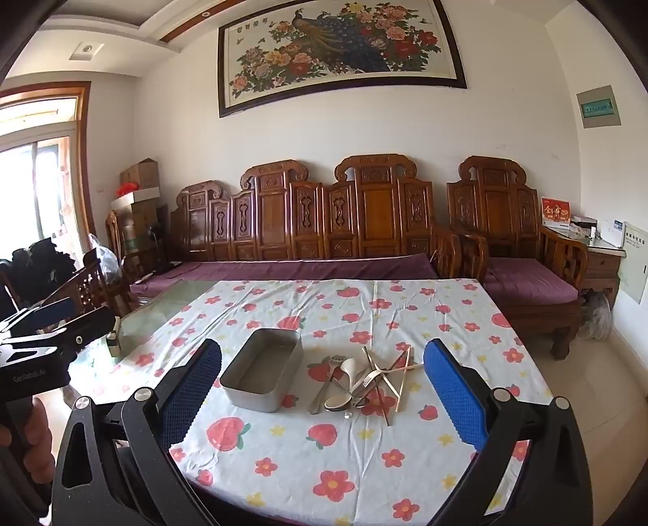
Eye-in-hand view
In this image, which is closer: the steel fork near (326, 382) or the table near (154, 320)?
steel fork
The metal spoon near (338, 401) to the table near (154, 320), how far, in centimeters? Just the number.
74.9
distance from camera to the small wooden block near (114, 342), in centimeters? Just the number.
54.4
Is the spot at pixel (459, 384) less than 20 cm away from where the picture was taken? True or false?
True
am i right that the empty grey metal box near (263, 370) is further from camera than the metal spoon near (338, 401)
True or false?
True
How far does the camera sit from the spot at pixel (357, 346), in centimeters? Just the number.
57.6
